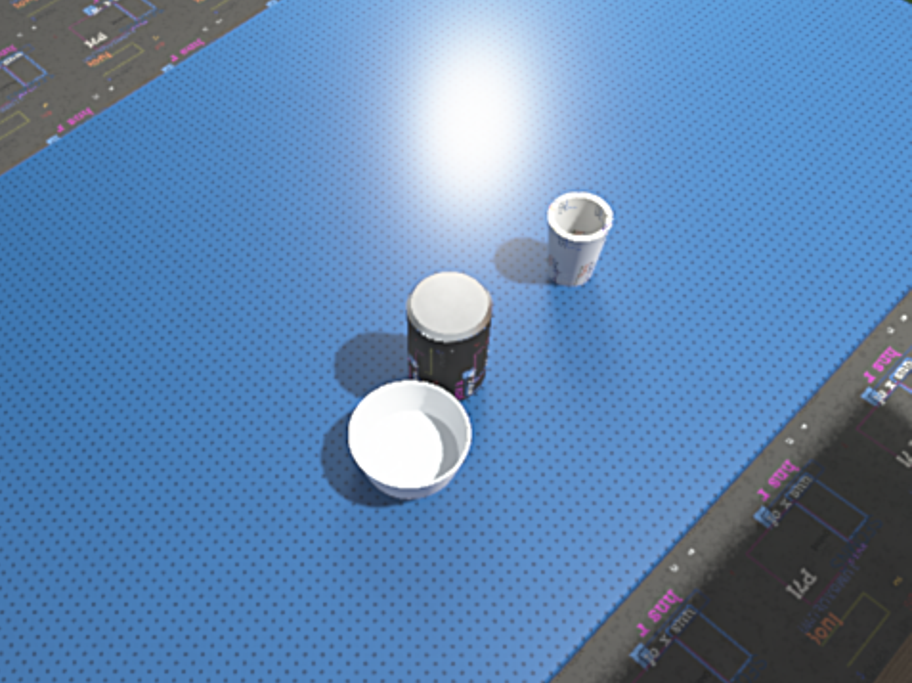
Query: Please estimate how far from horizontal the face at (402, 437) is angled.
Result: 0°
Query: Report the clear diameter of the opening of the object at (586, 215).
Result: 5.1 cm
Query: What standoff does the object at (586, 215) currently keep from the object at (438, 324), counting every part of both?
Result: 11.1 cm
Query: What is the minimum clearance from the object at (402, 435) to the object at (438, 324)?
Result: 0.7 cm
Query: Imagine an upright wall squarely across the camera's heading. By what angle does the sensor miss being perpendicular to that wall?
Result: 35°
